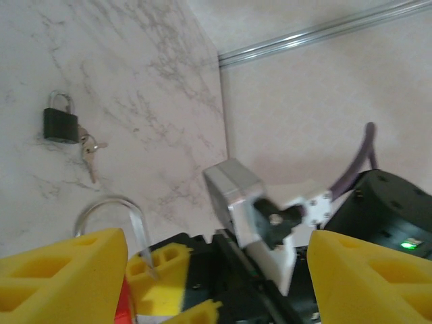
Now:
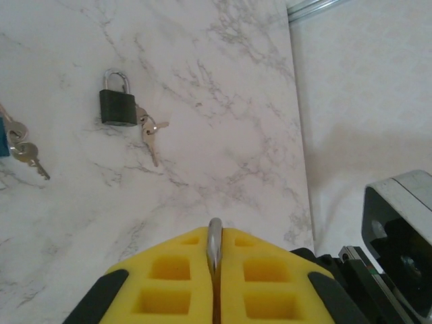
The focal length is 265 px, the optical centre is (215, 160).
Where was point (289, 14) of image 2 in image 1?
[220, 60]
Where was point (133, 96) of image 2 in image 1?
[76, 117]
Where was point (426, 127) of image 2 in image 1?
[324, 163]
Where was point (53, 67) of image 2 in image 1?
[0, 83]
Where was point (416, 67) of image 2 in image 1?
[315, 114]
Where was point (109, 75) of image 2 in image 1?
[54, 95]
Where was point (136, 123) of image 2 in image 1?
[77, 141]
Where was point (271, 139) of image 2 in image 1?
[201, 166]
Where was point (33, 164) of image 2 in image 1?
out of view
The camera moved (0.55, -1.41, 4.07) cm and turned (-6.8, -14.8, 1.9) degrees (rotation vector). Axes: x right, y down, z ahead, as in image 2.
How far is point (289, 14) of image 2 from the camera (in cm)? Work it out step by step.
Match in image 1: (220, 60)
Lens distortion: small
Corrected for the turn = (220, 60) rotated by (6.8, 14.8, -1.9) degrees = (288, 16)
Shift in y = 16 - 14 = 2 px, too small to triangulate
Estimated depth ≈ 75.1 cm
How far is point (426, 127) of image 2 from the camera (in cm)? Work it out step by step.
Match in image 1: (324, 163)
Lens distortion: small
Corrected for the turn = (324, 163) rotated by (6.8, 14.8, -1.9) degrees = (417, 124)
Shift in x = 417 - 426 = -9 px, too small to triangulate
Estimated depth ≈ 57.3 cm
